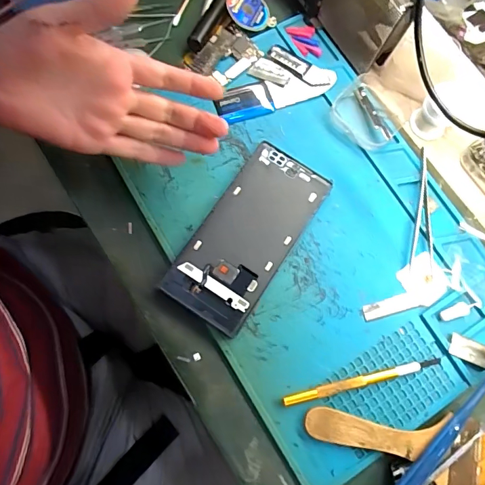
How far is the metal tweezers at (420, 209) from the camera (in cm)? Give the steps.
Edge pixels: (424, 148), (410, 271)
True span across the line of sight ~ 11.4 cm
Apparent span = sqrt((424 - 410)**2 + (271 - 148)**2) = 124 px
Focal length ~ 410 px
Depth = focal length * true span / apparent span = 410 * 11.4 / 124 = 37.7 cm
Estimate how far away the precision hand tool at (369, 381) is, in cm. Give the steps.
Edge pixels: (281, 402), (440, 360)
True span across the line of sight ~ 13.3 cm
Apparent span = sqrt((440 - 281)**2 + (402 - 360)**2) = 164 px
Depth = focal length * true span / apparent span = 410 * 13.3 / 164 = 33.2 cm
